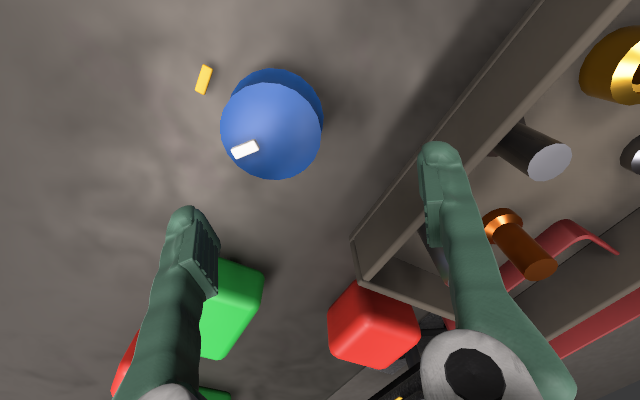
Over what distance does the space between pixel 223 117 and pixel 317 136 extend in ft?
0.16

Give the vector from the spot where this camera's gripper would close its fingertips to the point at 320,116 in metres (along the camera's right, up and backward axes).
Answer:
(0.005, 0.049, -0.030)

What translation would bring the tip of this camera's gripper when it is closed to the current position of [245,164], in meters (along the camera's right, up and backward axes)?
(-0.036, 0.019, -0.015)

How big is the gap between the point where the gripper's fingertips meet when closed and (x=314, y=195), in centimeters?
7.0

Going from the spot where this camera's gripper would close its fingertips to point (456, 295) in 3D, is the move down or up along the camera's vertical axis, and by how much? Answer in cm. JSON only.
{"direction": "down", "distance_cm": 2.3}

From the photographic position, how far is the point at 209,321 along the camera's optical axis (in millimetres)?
217

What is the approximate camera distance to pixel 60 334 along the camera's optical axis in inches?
11.16

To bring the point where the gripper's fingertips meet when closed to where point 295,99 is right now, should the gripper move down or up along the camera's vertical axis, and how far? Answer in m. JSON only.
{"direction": "up", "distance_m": 0.048}

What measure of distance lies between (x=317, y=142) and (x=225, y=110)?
0.157ft

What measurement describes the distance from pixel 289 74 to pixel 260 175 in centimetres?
5.8

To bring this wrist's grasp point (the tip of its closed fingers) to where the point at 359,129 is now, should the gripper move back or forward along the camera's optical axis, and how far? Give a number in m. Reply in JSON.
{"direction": "forward", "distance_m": 0.045}

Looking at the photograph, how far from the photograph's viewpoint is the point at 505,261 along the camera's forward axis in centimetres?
23.6

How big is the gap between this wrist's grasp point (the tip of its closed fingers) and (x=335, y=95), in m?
0.07

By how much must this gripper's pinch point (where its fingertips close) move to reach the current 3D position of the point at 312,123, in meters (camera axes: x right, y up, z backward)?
(0.001, 0.038, -0.005)

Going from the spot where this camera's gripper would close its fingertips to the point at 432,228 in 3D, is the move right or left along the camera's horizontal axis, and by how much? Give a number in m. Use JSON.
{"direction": "right", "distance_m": 0.044}

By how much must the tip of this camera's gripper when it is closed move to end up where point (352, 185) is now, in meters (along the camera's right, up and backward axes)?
(0.028, 0.010, -0.067)

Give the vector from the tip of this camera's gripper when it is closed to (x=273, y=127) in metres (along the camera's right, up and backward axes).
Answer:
(-0.019, 0.036, -0.004)

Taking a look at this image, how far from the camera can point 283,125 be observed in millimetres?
139

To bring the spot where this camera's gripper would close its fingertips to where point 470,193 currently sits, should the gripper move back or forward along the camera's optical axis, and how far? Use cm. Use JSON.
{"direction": "back", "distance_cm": 4.1}

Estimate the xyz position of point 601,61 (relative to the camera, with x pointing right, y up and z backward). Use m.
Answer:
(0.146, 0.072, -0.145)
